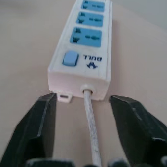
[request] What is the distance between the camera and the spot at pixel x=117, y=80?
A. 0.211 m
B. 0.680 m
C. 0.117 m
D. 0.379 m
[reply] A
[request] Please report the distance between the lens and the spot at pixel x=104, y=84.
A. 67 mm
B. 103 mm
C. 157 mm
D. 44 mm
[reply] C
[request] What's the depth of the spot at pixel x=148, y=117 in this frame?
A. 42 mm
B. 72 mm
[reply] B
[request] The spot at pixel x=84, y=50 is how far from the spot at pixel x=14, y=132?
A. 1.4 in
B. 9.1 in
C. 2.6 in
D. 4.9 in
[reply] D
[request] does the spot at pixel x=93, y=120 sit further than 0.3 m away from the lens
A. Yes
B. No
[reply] B
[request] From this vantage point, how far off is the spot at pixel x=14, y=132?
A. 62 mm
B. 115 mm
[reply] A
